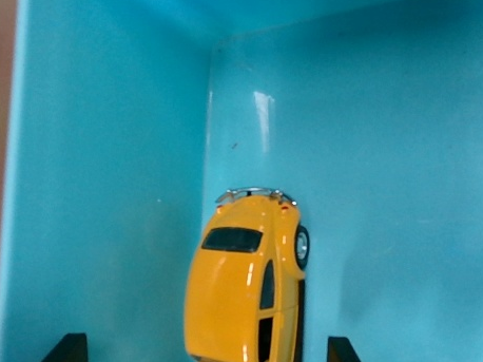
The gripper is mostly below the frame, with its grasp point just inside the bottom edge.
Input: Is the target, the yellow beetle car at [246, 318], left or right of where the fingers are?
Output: right
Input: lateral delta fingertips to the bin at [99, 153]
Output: left by 42 mm
